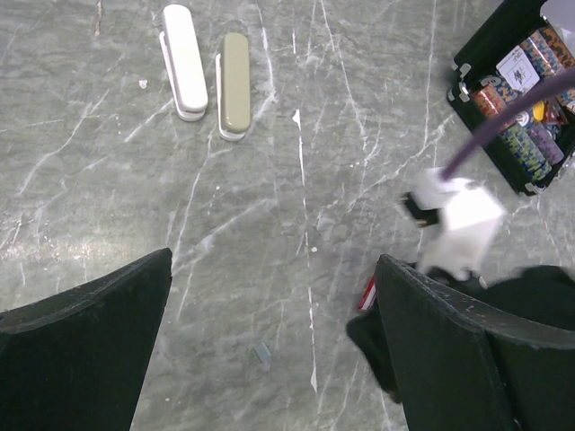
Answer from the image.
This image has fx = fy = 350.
[INFO] depth to the spot at 334,340: 38.9 cm
[INFO] the spot at 334,340 / the spot at 158,292 distance: 29.5 cm
[INFO] the spot at 287,295 / the spot at 478,374 distance: 31.8 cm
[INFO] camera range gap the spot at 97,360 over the spot at 478,374: 2.4 cm
[INFO] the spot at 304,27 camera distance: 46.4 cm
[INFO] the spot at 158,292 camera distance: 13.5 cm
